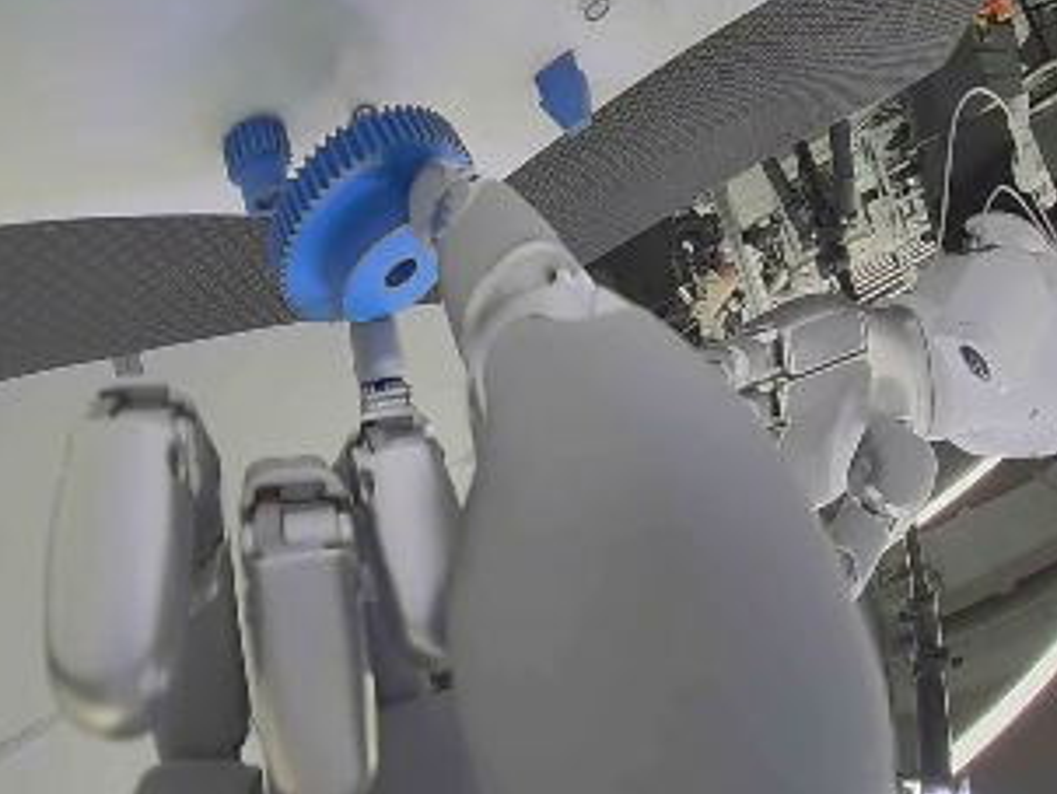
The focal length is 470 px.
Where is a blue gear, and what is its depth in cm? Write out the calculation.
Position in the image: (260, 152)
Endpoints: (257, 117), (257, 215)
Span in pixels = 215 - 117 = 98 px
Real span ~ 2.6 cm
Distance = focal length * real span / span in pixels = 470 * 2.6 / 98 = 12.5 cm
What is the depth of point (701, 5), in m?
0.171
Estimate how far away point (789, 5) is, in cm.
19.8
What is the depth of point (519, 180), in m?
0.293
